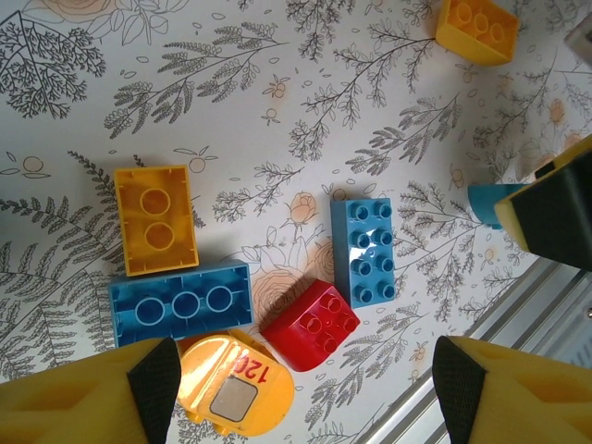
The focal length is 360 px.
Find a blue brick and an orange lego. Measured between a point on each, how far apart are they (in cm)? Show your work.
Blue brick: pixel (361, 222), depth ≈ 21.2 cm
Orange lego: pixel (153, 194), depth ≈ 16.5 cm
Difference in the image plane ≈ 10.4 cm
Depth difference = 21.2 - 16.5 = 4.7 cm
Total distance = √(difference in the image plane² + depth difference²) = √(10.4² + 4.7²) = 11.4 cm
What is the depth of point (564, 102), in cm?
31.0
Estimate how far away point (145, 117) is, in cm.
18.1
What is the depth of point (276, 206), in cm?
21.0
